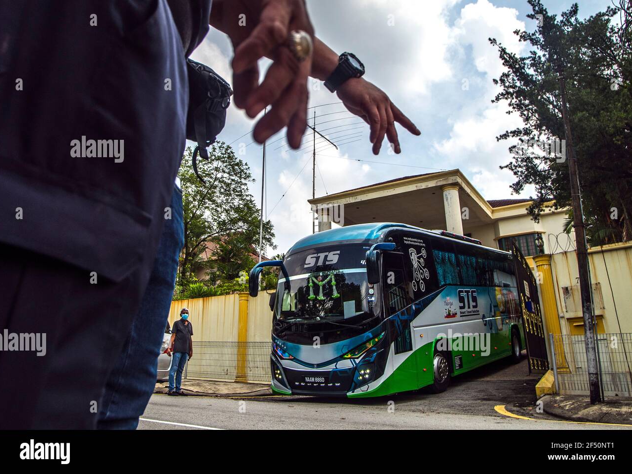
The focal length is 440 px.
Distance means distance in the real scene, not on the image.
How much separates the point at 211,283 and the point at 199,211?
546 centimetres

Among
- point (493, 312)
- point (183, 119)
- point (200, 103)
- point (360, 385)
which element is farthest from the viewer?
point (493, 312)

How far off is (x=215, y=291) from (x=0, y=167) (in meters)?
17.8

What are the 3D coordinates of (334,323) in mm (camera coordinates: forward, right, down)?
(8280, 356, 1624)

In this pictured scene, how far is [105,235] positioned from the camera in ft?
1.92

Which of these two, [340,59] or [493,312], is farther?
[493,312]

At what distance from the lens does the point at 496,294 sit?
41.6 ft

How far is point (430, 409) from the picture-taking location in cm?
726

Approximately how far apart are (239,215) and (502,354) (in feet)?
66.7

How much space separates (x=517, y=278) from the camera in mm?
9323

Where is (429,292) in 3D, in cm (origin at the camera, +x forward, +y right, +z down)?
(956, 247, 122)

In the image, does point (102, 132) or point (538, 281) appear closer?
point (102, 132)

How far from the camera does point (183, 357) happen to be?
10.4 meters

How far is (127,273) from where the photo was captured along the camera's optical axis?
0.61 meters

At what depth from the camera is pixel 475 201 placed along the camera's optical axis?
783 inches

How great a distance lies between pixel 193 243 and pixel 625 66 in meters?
25.0

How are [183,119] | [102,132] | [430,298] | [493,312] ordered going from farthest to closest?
[493,312] → [430,298] → [183,119] → [102,132]

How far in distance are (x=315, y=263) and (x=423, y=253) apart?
259cm

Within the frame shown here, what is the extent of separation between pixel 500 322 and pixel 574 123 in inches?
226

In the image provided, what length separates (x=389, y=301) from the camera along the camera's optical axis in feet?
27.5

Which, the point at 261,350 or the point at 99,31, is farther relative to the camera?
the point at 261,350

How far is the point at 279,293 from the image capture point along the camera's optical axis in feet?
31.1

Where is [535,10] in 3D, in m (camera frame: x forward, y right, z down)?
(11.27, 5.63, -5.81)
